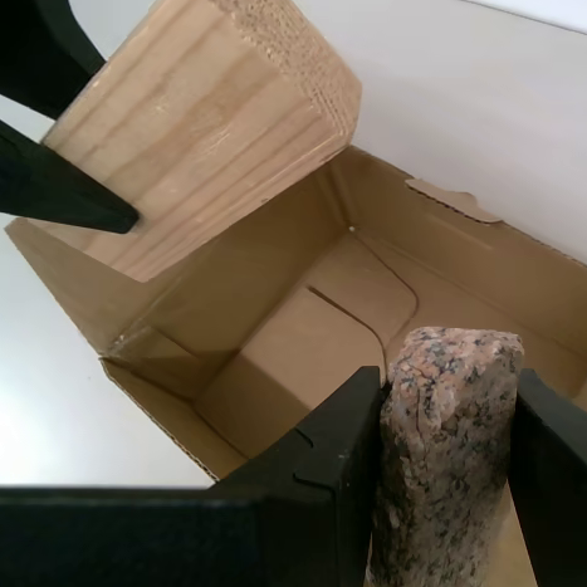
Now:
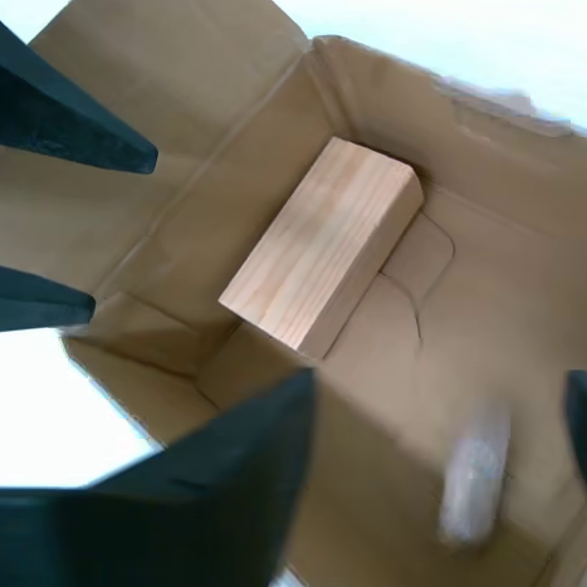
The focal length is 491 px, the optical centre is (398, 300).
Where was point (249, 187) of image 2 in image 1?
[254, 246]
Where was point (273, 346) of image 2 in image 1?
[261, 374]
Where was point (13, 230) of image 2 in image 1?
[77, 275]
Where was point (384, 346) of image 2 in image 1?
hidden
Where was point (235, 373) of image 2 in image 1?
[230, 398]
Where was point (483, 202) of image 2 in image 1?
[442, 266]
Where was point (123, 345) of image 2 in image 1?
[144, 369]
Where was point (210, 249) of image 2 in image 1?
[219, 294]
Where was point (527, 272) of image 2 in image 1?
[475, 324]
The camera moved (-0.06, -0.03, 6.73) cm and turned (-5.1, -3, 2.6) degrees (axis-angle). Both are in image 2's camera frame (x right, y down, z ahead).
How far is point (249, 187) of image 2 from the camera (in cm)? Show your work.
Match in image 1: (254, 246)
Lens distortion: small
With the camera's turn undone = (254, 246) rotated by (5.1, 3, -2.6) degrees = (277, 208)
Shift in x = 277 − 249 = 28 px
Pixels from centre = 277 − 398 = -121 px
Depth = (focal length × move right − pixels from centre × move ahead) ÷ shift = (491 × (-0.06) − (-121) × 6.73) ÷ 28 = (-29.46 − (-814.33)) ÷ 28 = 784.87 ÷ 28 = 28.0 cm
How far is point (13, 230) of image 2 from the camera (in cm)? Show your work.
Match in image 1: (77, 275)
Lens distortion: too large to triangulate
Estimated depth ≈ 19.7 cm
